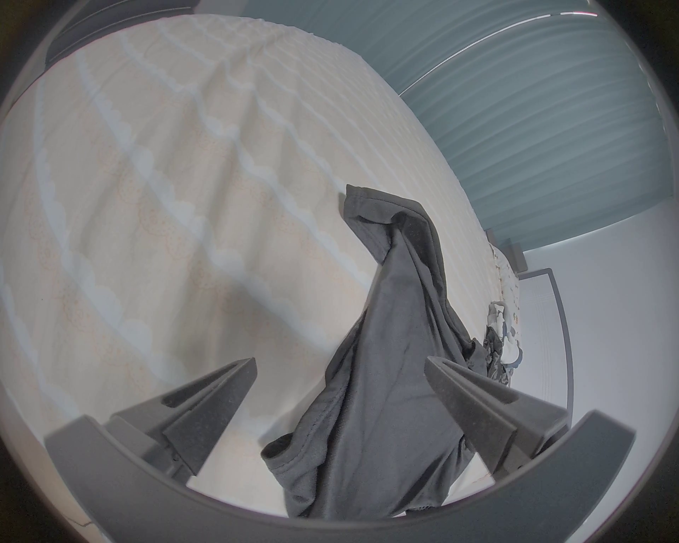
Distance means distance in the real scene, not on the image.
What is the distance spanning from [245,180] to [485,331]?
2.472ft

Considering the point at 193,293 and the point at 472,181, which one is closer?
the point at 193,293

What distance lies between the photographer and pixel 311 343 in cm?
13.5

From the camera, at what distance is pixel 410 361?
0.197m

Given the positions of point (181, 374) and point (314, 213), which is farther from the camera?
point (314, 213)

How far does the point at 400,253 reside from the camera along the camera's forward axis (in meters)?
0.213

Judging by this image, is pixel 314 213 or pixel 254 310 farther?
pixel 314 213

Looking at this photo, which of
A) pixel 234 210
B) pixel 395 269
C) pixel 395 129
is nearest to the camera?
pixel 234 210

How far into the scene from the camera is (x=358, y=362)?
14.5cm

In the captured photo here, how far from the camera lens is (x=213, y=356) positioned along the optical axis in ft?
0.298

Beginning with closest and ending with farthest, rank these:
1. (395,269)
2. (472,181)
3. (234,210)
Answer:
(234,210), (395,269), (472,181)

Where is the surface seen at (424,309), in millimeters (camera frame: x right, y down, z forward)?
(119, 53, 238)

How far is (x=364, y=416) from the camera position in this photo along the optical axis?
132mm

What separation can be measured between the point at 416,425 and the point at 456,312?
250mm

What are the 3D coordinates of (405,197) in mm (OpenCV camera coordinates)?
(121, -134, 308)

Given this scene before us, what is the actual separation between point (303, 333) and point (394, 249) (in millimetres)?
139

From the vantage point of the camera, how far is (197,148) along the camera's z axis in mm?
103

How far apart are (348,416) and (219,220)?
0.176 metres

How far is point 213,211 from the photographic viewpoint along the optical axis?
0.353ft

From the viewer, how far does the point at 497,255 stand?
106.7 centimetres

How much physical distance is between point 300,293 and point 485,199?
5.629ft

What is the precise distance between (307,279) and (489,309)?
32.08 inches

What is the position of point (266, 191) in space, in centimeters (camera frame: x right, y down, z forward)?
(-5.9, -6.6, 13.8)
